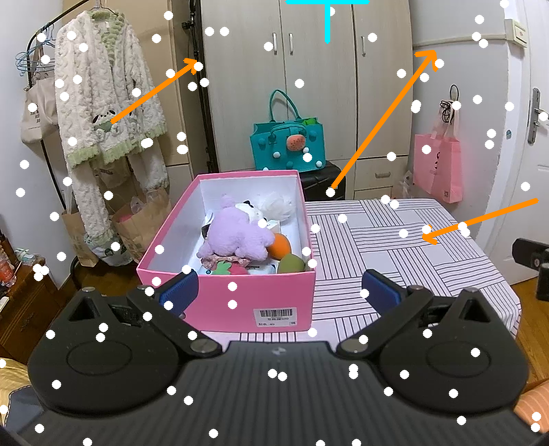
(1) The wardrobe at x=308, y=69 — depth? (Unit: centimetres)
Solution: 105.1
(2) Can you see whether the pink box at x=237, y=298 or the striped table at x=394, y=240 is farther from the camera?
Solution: striped table
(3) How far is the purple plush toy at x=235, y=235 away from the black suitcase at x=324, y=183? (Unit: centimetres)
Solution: 78.4
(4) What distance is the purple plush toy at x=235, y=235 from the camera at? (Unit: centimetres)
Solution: 37.1
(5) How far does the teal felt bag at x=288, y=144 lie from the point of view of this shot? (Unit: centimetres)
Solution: 99.3
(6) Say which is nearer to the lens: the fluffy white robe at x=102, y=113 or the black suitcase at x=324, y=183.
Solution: fluffy white robe
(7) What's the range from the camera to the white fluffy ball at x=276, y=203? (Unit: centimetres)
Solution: 49.2
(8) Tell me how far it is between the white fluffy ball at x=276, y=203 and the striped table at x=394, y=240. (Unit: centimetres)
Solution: 24.5
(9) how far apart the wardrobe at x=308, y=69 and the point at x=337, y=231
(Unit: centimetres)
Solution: 88.7
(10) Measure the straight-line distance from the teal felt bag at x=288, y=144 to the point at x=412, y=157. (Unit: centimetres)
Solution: 78.9
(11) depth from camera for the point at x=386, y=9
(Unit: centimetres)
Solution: 90.5
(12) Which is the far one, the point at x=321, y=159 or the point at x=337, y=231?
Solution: point at x=321, y=159
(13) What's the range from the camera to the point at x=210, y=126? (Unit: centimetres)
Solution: 112.1
